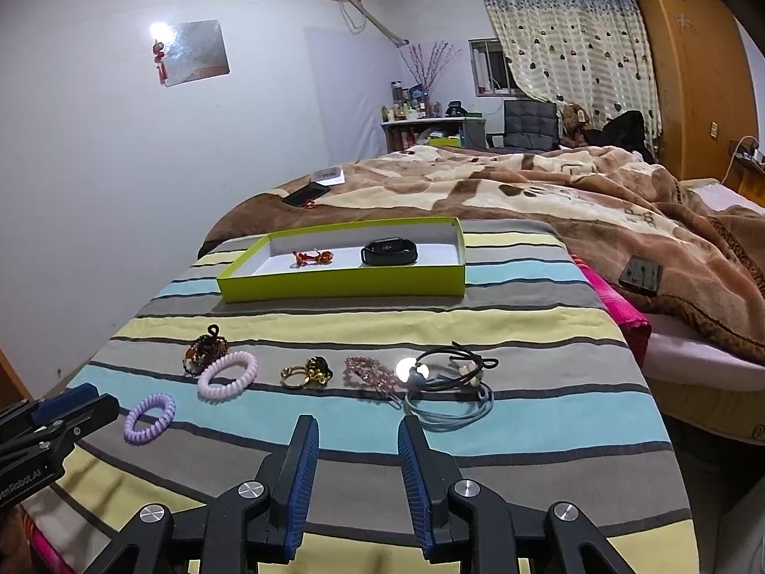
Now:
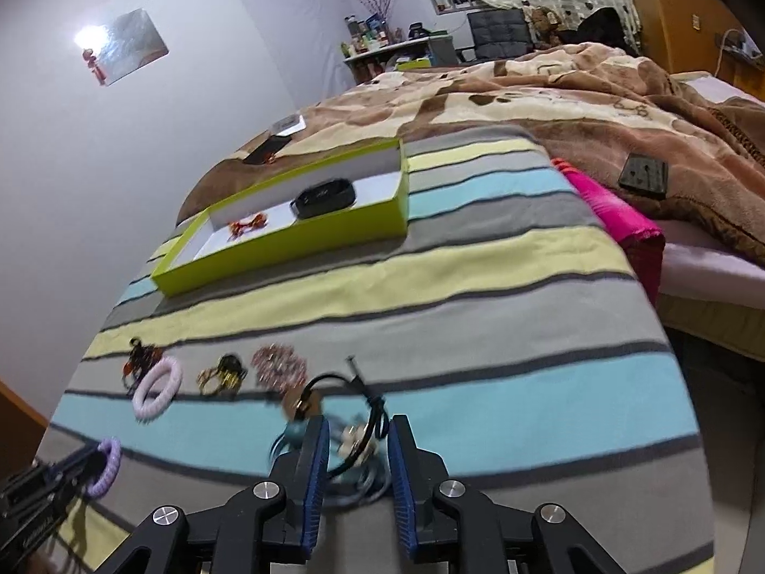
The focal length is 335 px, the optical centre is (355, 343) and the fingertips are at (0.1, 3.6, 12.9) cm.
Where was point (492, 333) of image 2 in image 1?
[533, 370]
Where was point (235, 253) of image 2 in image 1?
[302, 279]
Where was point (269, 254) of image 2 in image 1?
[336, 287]
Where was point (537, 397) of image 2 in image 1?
[563, 410]
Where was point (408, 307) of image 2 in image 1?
[472, 346]
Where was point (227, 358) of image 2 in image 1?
[316, 360]
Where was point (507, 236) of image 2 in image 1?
[541, 308]
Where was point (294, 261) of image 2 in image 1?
[358, 297]
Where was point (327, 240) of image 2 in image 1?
[391, 286]
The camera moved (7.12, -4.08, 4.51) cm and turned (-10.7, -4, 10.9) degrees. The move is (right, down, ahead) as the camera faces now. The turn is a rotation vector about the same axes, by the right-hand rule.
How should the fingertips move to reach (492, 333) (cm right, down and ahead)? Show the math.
Same point in image 1: (533, 370)
Lens distortion: too large to triangulate
Depth ≈ 15.9 cm
Right of the camera ≈ 6.9 cm
Down from the camera ≈ -0.5 cm
From the fingertips = (right, down, depth) - fingertips = (6.9, -0.5, 15.9) - (0.1, 3.6, 12.9) = (6.8, -4.1, 3.0) cm
Is that point where the fingertips would close? no
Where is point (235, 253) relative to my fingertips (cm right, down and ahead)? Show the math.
Same point in image 1: (302, 279)
Lens distortion: too large to triangulate
Depth ≈ 27.5 cm
Right of the camera ≈ -10.7 cm
Down from the camera ≈ -7.9 cm
From the fingertips = (right, down, depth) - fingertips = (-10.7, -7.9, 27.5) - (0.1, 3.6, 12.9) = (-10.8, -11.5, 14.6) cm
Is that point where the fingertips would close? no
